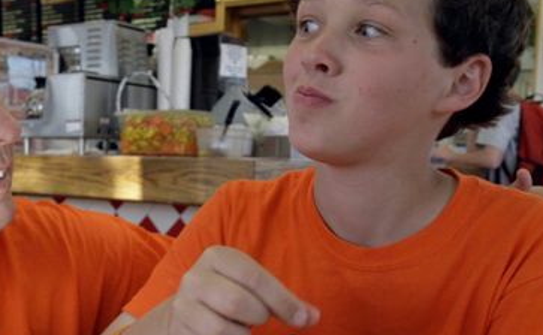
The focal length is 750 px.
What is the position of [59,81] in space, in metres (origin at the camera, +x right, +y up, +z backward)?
(-0.99, 0.40, -3.50)

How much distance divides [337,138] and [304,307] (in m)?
0.35

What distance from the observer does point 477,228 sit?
3.98ft

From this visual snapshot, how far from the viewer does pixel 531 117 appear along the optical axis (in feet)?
15.5

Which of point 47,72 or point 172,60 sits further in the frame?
point 47,72

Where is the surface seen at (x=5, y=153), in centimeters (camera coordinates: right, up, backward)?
(-42, 2, -116)

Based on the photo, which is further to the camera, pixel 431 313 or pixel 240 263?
pixel 431 313

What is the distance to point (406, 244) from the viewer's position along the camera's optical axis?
3.94 ft

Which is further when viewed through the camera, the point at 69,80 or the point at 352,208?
the point at 69,80

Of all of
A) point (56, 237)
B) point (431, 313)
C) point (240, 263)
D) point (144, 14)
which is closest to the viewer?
point (240, 263)

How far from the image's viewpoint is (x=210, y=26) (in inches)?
323

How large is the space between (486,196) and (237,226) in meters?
0.42

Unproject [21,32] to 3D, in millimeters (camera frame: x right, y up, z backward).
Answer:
(-3302, 1788, -9893)

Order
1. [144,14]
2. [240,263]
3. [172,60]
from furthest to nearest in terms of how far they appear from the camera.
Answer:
[144,14] → [172,60] → [240,263]

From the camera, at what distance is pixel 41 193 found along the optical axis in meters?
2.99

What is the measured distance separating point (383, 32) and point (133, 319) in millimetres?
603

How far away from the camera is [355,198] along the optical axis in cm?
125

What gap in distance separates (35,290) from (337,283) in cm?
53

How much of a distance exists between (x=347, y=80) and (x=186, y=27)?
242cm

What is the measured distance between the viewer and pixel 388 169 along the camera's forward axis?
1.24 metres

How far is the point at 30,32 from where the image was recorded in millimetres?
9797

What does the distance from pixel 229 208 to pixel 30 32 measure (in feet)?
30.0

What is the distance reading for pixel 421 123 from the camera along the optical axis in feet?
4.18
